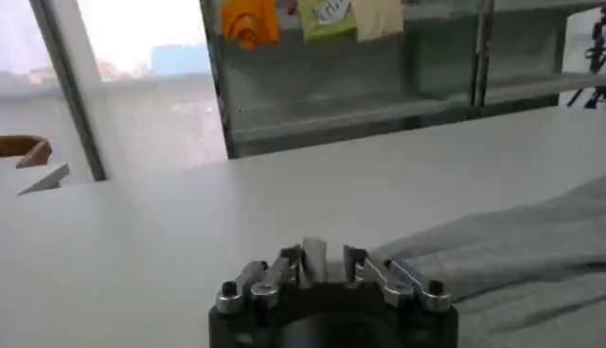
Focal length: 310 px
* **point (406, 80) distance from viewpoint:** 5 feet
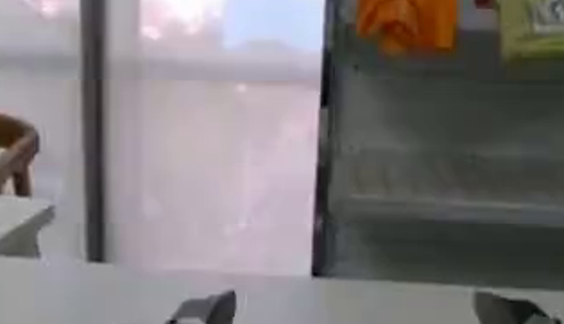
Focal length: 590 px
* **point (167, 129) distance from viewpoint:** 6 feet
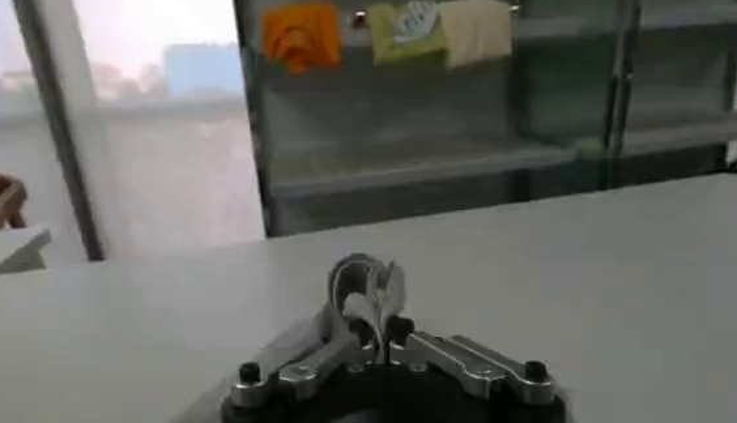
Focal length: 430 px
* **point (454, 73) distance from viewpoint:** 5 feet
